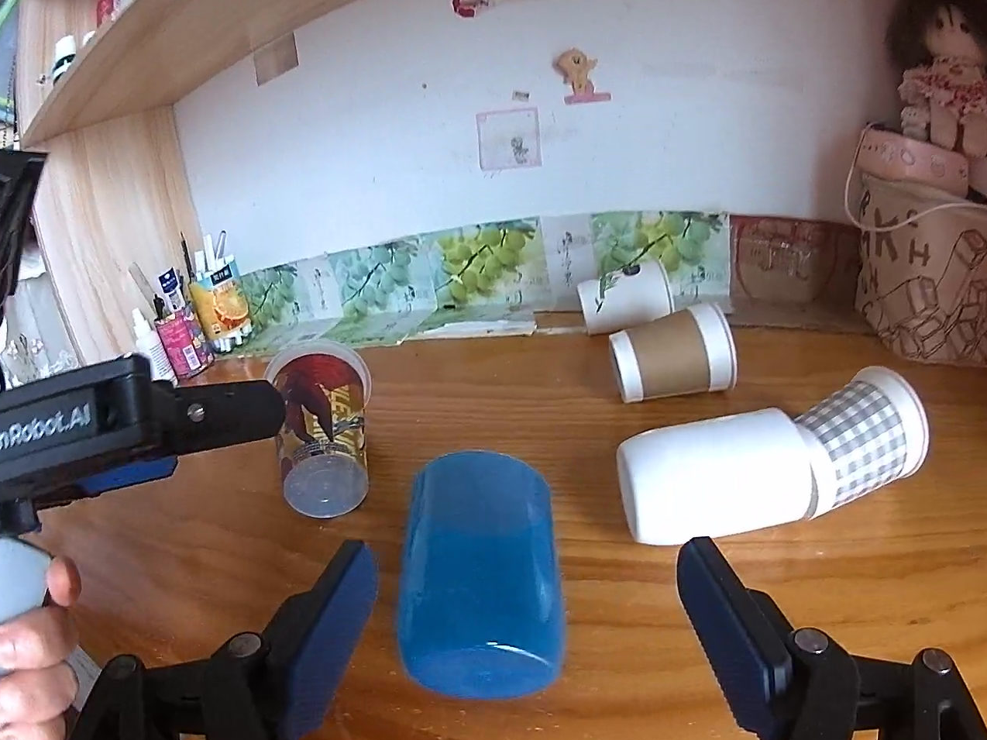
Which of the white leaf-print cup @ x=627, y=297 and the brown-sleeved paper cup @ x=674, y=352 is at the greater distance from the camera? Answer in a sentence. Of the white leaf-print cup @ x=627, y=297 and the brown-sleeved paper cup @ x=674, y=352, the one farther from the camera is the white leaf-print cup.
Before I pick it up, is the brown-sleeved paper cup @ x=674, y=352 wider than 10 centimetres? (yes/no) no
What's the camera depth reading for the checked cup @ x=863, y=439, in centimetres? Answer in a sentence. The checked cup @ x=863, y=439 has a depth from the camera of 20.2 centimetres.
Straight-line distance, the white leaf-print cup @ x=627, y=297 to the wooden desk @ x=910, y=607, in centimetres? Reply in plain English. Straight-line distance, the white leaf-print cup @ x=627, y=297 to the wooden desk: 34.8 centimetres.
